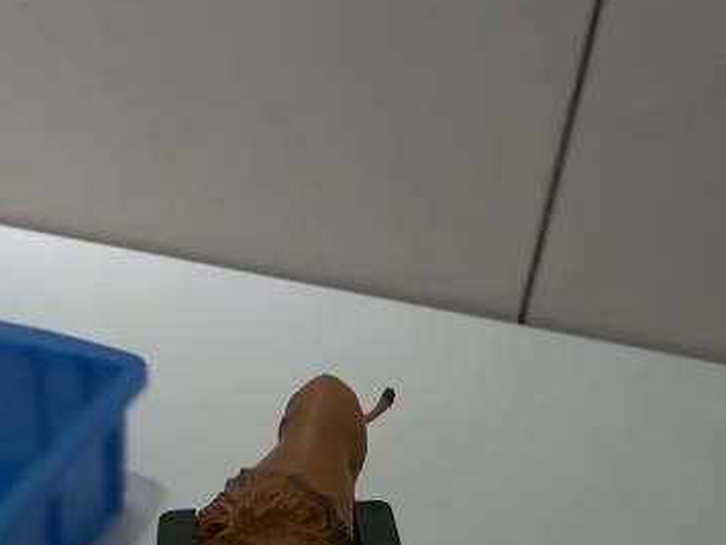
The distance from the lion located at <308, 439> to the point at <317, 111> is 15.8 in.
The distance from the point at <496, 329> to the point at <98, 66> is 12.9 in.
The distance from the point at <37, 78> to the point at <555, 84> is 13.8 in.
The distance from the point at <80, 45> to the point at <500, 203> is 12.0 in.
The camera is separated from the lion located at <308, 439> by 6.7 in.
